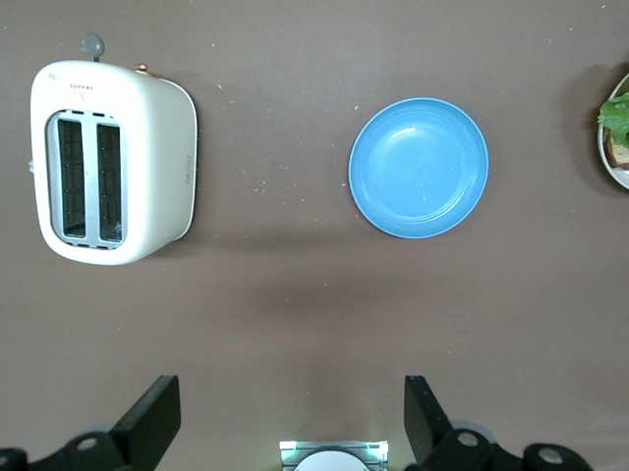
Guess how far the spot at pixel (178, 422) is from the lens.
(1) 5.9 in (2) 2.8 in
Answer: 1
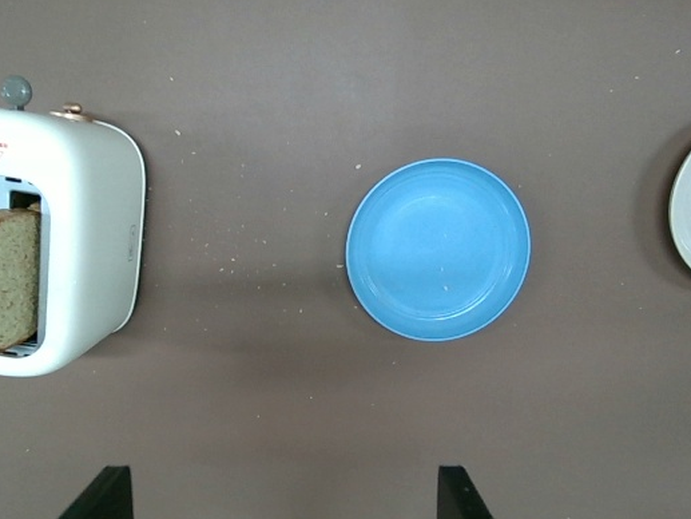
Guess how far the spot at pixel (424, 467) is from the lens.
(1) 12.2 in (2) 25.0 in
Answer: 2
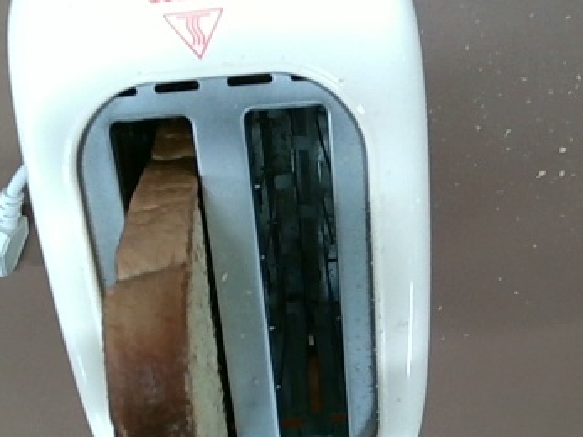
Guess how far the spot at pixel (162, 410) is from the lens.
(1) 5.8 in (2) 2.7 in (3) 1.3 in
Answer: 1
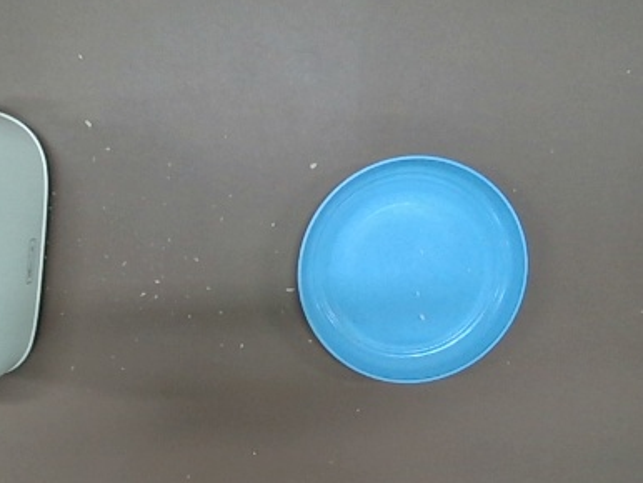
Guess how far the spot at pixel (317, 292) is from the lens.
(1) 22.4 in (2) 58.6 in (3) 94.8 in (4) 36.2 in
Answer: 1
